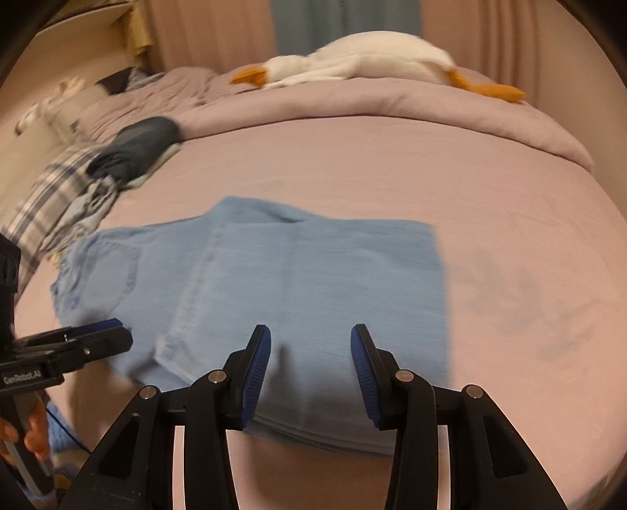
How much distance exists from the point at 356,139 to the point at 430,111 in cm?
21.5

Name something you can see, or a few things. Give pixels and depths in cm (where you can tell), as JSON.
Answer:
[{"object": "pink bed", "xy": [510, 235], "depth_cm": 19.6}, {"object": "white plush goose", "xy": [361, 55]}, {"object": "pants", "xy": [298, 283], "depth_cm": 18.8}]

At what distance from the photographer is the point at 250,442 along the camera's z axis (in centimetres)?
12.1

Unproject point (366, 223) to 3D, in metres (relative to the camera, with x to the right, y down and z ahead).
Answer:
(0.048, -0.041, 0.212)

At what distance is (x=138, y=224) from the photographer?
31.0 centimetres

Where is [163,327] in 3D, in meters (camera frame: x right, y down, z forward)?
(-0.131, 0.051, 0.179)

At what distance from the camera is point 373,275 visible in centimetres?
18.3

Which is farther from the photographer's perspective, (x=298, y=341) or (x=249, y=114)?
(x=249, y=114)

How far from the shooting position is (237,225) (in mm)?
232

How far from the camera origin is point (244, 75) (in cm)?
55.8

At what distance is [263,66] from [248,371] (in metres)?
0.863

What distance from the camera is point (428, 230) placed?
201 mm

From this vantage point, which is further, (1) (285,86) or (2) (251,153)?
(1) (285,86)

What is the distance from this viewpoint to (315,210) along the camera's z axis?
0.256 meters

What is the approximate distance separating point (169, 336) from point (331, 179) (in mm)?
256

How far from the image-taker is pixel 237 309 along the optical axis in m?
0.181

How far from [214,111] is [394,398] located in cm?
67.8

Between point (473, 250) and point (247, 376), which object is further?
point (473, 250)
